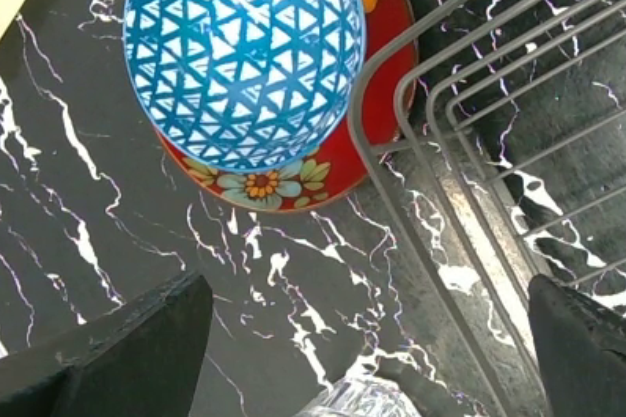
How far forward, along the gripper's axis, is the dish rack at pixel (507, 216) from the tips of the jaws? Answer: 116 mm
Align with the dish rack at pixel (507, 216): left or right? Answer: right
